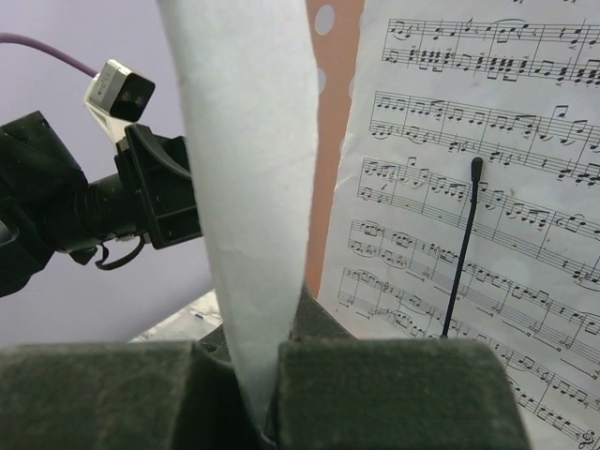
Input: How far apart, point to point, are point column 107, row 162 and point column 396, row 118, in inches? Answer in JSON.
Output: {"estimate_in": 30.0}
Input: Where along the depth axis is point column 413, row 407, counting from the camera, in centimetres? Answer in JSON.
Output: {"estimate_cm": 3.0}
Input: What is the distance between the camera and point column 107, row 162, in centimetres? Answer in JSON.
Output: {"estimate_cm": 80.2}
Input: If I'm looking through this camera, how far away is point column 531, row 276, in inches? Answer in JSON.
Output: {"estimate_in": 7.6}
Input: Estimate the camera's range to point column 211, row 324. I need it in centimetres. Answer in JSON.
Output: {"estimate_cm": 89.9}
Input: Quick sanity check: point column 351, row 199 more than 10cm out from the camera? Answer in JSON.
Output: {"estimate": true}
